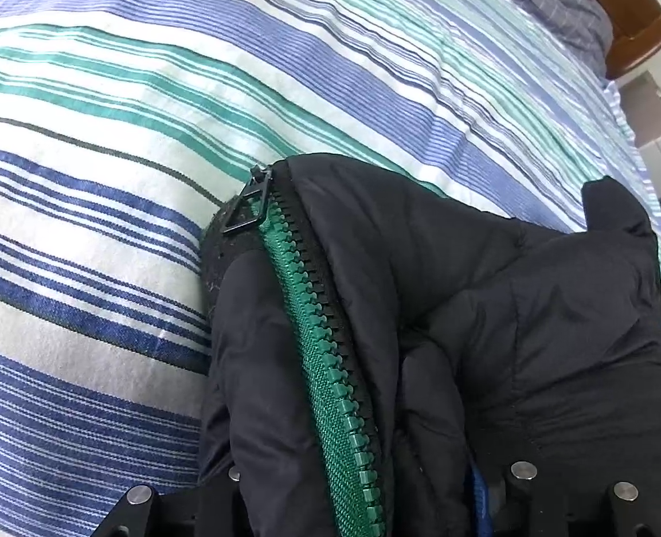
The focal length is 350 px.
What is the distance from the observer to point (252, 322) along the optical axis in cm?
8.2

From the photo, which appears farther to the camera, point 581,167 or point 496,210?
point 581,167

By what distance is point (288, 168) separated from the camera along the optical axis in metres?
0.111

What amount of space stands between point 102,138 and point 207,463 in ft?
0.383

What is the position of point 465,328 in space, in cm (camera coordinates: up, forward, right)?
(-2.0, 11.7, 4.7)

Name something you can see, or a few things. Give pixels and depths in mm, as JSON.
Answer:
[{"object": "black padded jacket", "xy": [520, 309], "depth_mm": 120}, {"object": "striped bedspread", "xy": [90, 223], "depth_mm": 95}, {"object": "green zipper", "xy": [331, 372], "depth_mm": 74}]

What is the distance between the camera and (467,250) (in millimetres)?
126

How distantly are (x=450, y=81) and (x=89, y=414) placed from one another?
1.002ft

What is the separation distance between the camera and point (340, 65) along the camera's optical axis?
183 mm

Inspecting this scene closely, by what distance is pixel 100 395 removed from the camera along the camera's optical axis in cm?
8.0

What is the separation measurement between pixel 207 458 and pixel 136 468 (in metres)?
0.022

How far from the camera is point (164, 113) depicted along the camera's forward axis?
121 mm

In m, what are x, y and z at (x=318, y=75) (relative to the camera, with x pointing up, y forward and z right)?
(0.103, 0.170, -0.009)

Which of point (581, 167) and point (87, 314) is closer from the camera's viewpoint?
point (87, 314)

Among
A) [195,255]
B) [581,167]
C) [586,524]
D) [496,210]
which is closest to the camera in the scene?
[586,524]

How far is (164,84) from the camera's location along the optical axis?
0.126 metres

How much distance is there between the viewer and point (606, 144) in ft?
1.758

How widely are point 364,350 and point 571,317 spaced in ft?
0.315
